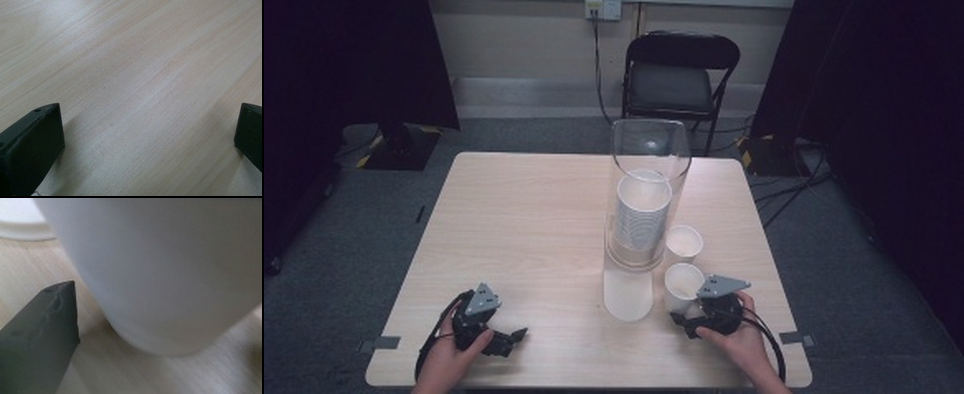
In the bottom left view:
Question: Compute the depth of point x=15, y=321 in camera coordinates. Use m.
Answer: 0.070

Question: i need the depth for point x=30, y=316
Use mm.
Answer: 71

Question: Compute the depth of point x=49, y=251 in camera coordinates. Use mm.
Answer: 128

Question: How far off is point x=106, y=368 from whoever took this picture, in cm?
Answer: 10.3

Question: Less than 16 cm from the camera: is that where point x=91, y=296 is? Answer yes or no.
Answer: Yes.

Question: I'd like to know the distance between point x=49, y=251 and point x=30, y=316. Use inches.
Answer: 2.5

